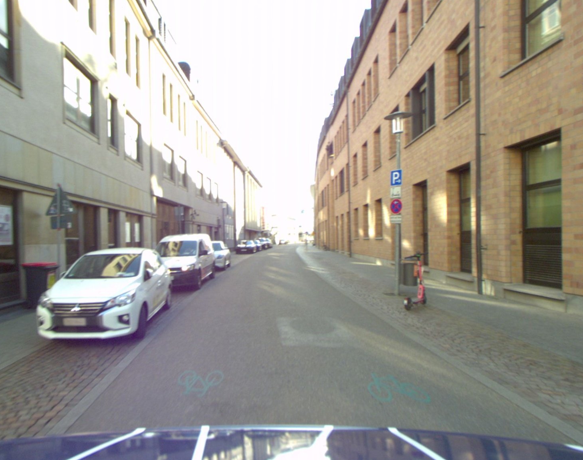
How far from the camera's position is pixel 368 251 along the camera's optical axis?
23724 mm

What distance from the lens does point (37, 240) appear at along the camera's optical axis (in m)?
7.68

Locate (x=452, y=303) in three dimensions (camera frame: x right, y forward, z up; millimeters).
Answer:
(3816, 10364, -1864)

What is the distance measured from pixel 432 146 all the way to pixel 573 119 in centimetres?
590

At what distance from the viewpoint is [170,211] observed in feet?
71.4

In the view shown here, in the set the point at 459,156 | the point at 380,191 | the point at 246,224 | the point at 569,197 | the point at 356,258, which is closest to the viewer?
the point at 569,197

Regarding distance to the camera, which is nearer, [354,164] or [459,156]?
[459,156]

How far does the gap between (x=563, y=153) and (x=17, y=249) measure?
11.3m

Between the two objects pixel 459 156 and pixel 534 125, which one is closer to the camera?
pixel 534 125

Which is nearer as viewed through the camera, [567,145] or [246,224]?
[567,145]

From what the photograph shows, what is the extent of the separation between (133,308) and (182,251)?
7.37 metres

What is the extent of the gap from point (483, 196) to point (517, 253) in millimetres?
1713

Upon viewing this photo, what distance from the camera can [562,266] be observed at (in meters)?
8.63

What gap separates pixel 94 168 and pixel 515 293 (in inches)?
470

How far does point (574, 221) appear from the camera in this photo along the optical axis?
8.10 m

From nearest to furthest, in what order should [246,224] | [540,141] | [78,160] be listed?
[540,141] → [78,160] → [246,224]

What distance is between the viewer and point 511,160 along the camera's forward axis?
9.83m

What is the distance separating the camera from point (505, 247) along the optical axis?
988 centimetres

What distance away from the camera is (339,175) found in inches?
1363

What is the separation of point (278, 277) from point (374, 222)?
840 centimetres

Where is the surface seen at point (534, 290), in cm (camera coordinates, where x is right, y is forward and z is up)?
(509, 951, -136)

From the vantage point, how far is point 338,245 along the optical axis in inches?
1445

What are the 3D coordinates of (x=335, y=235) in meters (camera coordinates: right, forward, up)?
(3.81, 39.26, -0.65)
